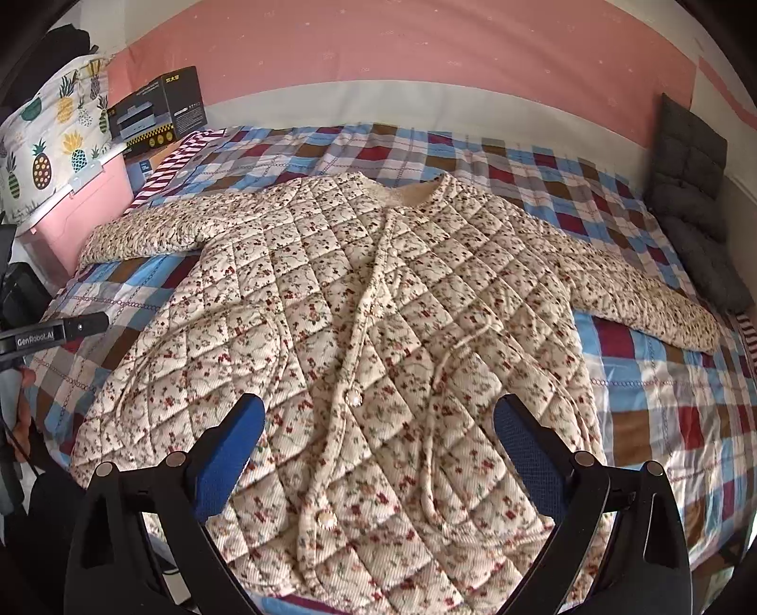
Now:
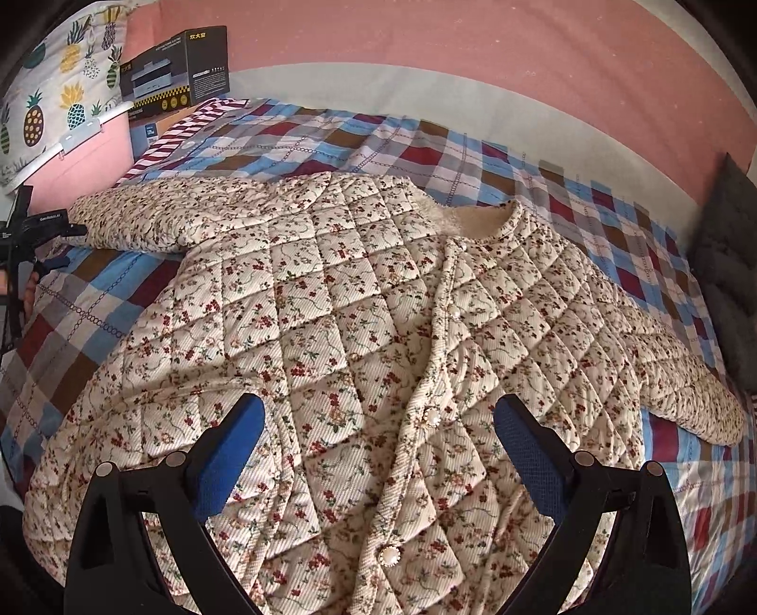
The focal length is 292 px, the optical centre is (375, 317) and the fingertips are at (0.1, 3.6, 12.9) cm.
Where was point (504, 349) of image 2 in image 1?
[431, 269]
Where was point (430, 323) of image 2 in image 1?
[374, 259]
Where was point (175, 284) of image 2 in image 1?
[201, 263]
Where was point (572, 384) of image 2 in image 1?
[491, 286]
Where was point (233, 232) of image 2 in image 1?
[237, 226]
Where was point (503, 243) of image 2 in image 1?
[434, 204]
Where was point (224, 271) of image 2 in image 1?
[235, 249]
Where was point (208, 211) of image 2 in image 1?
[216, 216]
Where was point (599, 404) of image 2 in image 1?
[519, 299]
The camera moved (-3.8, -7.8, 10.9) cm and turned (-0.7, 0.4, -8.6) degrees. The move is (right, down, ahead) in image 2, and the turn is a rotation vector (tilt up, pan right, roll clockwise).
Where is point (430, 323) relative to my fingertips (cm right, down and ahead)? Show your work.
In image 1: (374, 259)
Lens distortion: small
Without the rotation = (374, 259) rotated by (0.7, -0.4, 8.6) degrees = (381, 256)
Shift in y = 256 - 323 = -67 px
Pixels from centre = 256 - 317 = -61 px
Depth = (focal length * move down - pixels from centre * move ahead) / shift = (292 * (-7.8) - (-61) * 10.9) / (-67) = (-2277.6 - (-664.9)) / (-67) = -1612.7 / (-67) = 24.1 cm
Right of the camera = (x - centre x) * depth / focal length = (430 - 375) * 24.1 / 292 = 4.5 cm
Down from the camera = (y - centre y) * depth / focal length = (323 - 317) * 24.1 / 292 = 0.5 cm
Offset = (right, down, depth) - fingertips = (4.5, 0.5, 24.1) - (0.1, 3.6, 12.9) = (4.4, -3.1, 11.2) cm
Between the fingers? no
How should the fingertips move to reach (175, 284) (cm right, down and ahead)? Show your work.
In image 1: (201, 263)
Lens distortion: too large to triangulate
Depth ≈ 21.1 cm
Right of the camera ≈ -17.6 cm
Down from the camera ≈ -2.9 cm
Offset = (right, down, depth) - fingertips = (-17.6, -2.9, 21.1) - (0.1, 3.6, 12.9) = (-17.7, -6.5, 8.2) cm
Between the fingers? no
